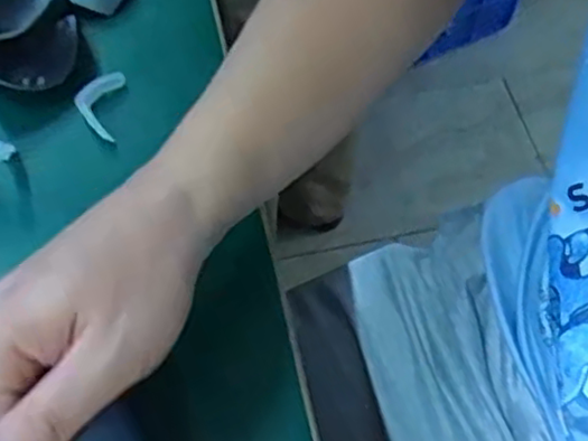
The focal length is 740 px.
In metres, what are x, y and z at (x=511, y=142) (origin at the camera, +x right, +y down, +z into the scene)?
(0.379, -0.132, 1.296)

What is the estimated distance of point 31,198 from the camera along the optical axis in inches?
15.92

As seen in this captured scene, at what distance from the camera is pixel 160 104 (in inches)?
17.47

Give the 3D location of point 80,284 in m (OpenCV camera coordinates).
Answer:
(-0.078, 0.024, 0.267)

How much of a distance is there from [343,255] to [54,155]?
82.6 centimetres

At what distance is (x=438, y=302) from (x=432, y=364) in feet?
0.139

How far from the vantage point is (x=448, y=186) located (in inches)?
49.24

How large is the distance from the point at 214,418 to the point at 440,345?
193 millimetres

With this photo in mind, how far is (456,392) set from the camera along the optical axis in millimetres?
448

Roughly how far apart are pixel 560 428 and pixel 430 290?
0.140 metres

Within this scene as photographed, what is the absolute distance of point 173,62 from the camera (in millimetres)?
470

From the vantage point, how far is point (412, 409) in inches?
18.15

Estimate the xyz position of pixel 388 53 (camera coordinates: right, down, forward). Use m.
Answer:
(0.045, -0.078, 0.359)

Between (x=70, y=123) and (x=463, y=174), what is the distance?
0.942 meters

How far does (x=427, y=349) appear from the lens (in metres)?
0.469

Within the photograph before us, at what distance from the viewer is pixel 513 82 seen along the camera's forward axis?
4.273 ft

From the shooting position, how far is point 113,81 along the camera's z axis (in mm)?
433

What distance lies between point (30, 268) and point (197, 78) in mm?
223
